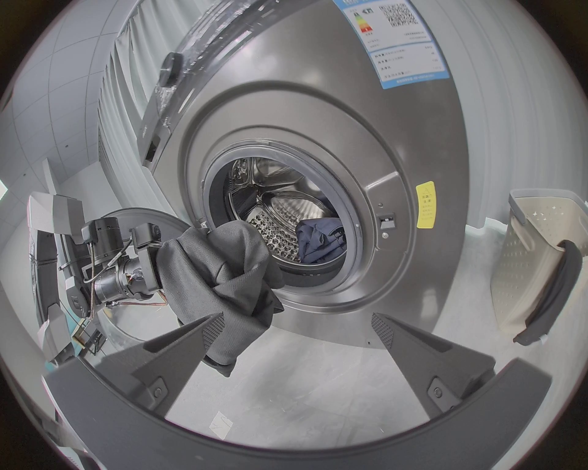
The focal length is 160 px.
When you look at this photo, can you tell me which of the two, point (292, 366) or point (338, 187), is positioned farther away from the camera that took it? Answer: Point (292, 366).
What's the depth of point (254, 278) in this frame? (Unit: inches) Round it. Don't use digits. Answer: Six inches.
Do you think point (373, 352) or point (352, 125) is closer to the camera? Answer: Point (352, 125).
Point (227, 201) and point (265, 111): distance? (Unit: inches) Round it. Don't use digits. Answer: Ten inches.
In this picture, how far from the camera is point (227, 201)? (Unit: inches) Round it. Don't use digits. Answer: Fifteen inches.
